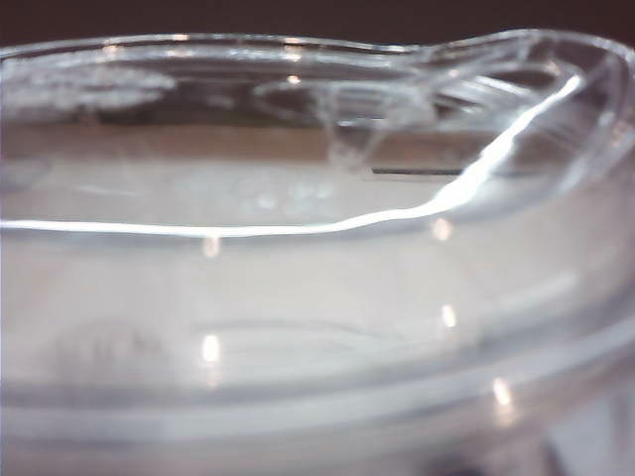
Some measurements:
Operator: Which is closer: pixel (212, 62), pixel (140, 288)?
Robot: Pixel (140, 288)
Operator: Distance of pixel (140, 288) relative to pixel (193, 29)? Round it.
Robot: 12 in
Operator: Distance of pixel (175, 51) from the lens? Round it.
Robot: 19 in
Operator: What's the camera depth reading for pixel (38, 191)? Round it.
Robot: 15 in
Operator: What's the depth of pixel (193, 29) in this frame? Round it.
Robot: 19 in
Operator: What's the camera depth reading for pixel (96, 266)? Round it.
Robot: 13 in
